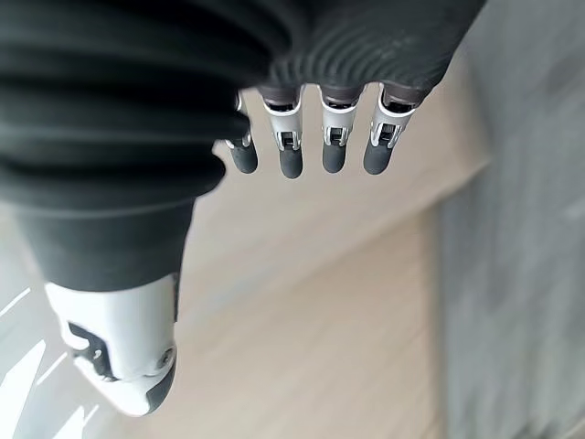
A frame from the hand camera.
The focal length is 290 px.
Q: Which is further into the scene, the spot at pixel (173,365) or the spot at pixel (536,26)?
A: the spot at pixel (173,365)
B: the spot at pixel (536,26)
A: B
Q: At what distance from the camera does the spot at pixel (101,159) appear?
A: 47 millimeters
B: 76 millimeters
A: A
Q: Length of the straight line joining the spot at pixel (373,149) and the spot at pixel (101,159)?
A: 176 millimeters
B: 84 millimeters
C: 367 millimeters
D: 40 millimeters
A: A
